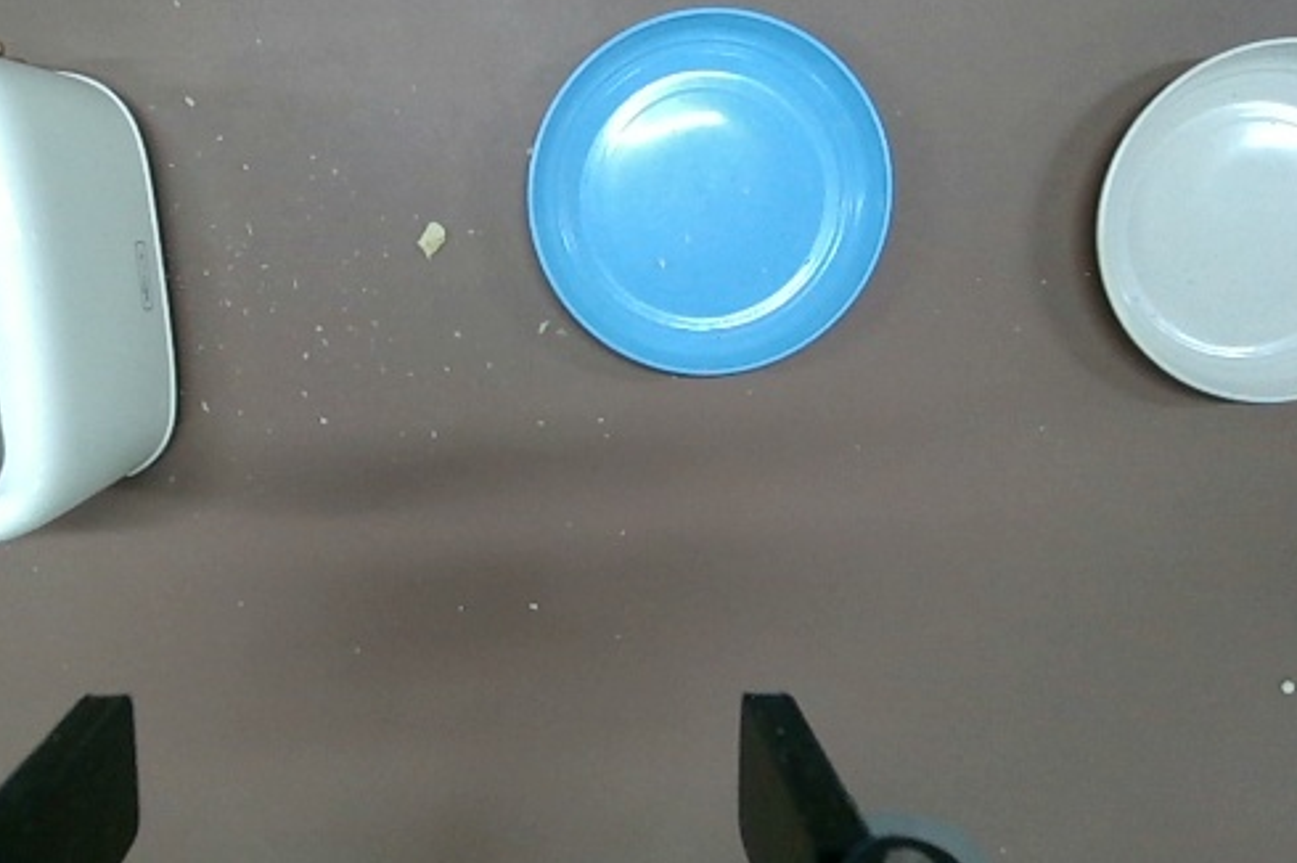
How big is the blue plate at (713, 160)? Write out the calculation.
Actual size ≈ 20.1 cm
Edge pixels: (710, 9), (710, 374)
Size in pixels = 374 − 9 = 365 px
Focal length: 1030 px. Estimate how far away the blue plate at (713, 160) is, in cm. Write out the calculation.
Depth = focal length × actual size / size in pixels = 1030 × 20.1 / 365 = 56.7 cm
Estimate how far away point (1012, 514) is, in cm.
60.2
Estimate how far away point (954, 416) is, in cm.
59.6
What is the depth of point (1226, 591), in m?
0.60
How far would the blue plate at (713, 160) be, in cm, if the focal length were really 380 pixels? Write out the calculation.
Depth = focal length × actual size / size in pixels = 380 × 20.1 / 365 = 20.9 cm
